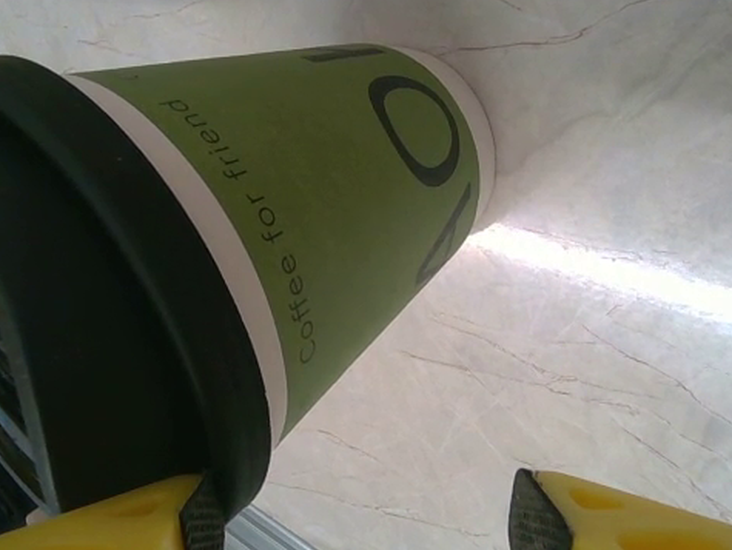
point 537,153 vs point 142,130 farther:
point 537,153
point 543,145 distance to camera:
0.152 meters
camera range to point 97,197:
0.075 meters
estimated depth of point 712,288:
0.142 meters
